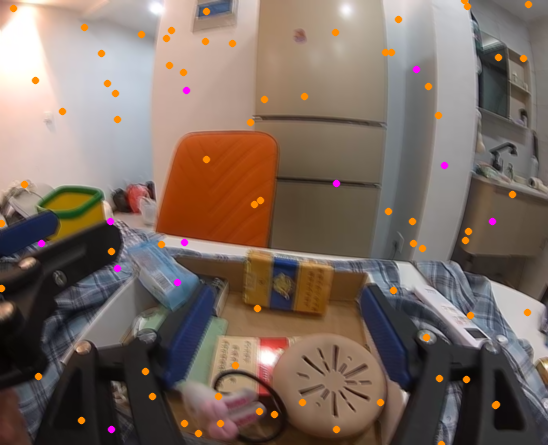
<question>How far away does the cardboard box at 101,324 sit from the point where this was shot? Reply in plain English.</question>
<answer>The distance from the camera to the cardboard box at 101,324 comes out to 159 millimeters.</answer>
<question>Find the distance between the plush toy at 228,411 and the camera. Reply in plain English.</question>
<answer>The plush toy at 228,411 lies at roughly 111 millimeters from the camera.</answer>
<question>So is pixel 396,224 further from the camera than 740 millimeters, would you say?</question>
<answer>yes</answer>
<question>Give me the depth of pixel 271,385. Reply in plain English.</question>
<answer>From the viewpoint of this photo, pixel 271,385 is 129 millimeters away.</answer>
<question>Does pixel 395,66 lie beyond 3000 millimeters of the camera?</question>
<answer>no</answer>
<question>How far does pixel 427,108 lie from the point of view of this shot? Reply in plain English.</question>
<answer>From where the picture was taken, pixel 427,108 is about 876 millimeters away.</answer>
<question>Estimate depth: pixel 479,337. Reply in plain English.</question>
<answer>As far as I can tell, pixel 479,337 is 143 millimeters from the camera.</answer>
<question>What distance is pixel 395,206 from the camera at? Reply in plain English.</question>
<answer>The camera sees pixel 395,206 at a depth of 1357 millimeters.</answer>
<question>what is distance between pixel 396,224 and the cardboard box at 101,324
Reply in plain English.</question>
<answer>From pixel 396,224 to the cardboard box at 101,324 it is 1469 millimeters.</answer>
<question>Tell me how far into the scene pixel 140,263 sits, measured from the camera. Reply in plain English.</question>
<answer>The depth of pixel 140,263 is 213 millimeters.</answer>
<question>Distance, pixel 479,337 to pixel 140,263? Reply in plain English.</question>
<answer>Pixel 140,263 lies at a distance from pixel 479,337 of about 329 millimeters.</answer>
